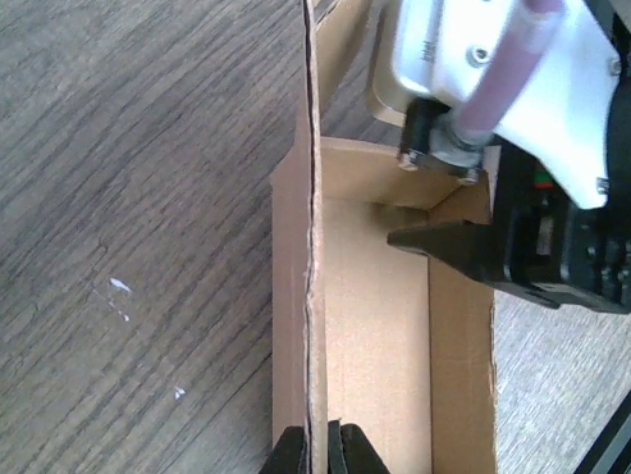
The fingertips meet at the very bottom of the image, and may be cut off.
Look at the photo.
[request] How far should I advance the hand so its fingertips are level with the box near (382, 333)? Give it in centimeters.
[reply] 16.3
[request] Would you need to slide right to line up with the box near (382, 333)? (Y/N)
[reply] Y
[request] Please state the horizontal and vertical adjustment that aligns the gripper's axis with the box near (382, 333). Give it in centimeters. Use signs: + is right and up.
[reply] [3.3, -7.5]
